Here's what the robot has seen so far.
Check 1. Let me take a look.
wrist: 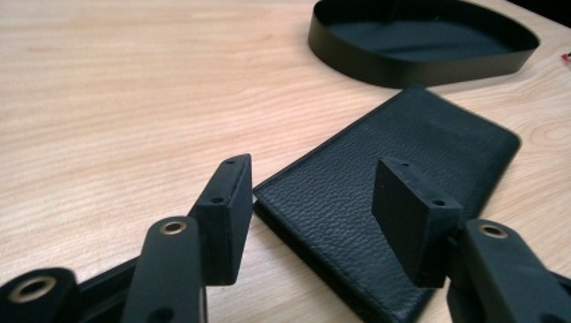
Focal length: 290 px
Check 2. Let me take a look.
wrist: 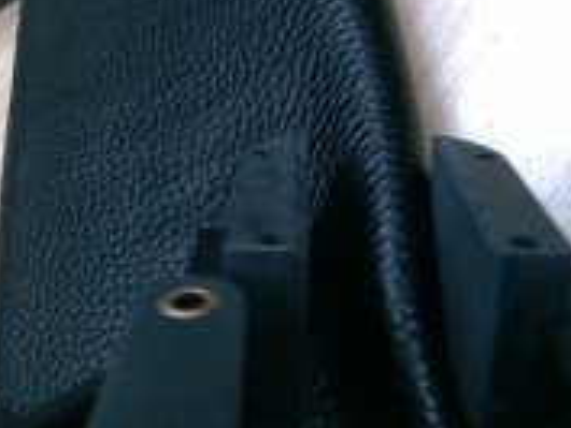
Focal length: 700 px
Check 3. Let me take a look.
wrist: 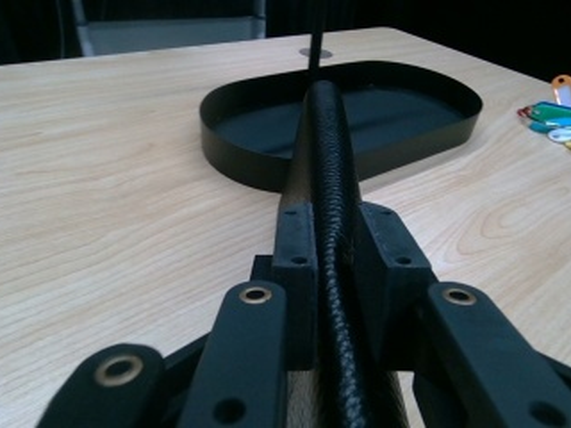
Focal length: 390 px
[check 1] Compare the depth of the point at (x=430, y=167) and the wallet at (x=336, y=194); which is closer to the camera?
the wallet at (x=336, y=194)
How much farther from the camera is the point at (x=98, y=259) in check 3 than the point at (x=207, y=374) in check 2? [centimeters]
15.9 centimeters
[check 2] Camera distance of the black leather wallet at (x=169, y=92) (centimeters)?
13.8 centimeters
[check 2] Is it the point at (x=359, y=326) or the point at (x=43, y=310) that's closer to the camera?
the point at (x=359, y=326)
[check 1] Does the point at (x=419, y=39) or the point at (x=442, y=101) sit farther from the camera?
the point at (x=419, y=39)
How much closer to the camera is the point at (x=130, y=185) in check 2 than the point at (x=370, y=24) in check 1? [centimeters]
24.5 centimeters
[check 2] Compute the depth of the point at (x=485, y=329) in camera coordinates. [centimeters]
7.6 centimeters
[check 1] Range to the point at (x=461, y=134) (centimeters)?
21.2 centimeters
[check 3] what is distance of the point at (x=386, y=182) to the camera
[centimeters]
30.8 centimeters
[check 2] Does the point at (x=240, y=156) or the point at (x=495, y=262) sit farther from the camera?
the point at (x=240, y=156)
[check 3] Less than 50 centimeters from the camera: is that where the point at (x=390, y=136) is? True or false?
true
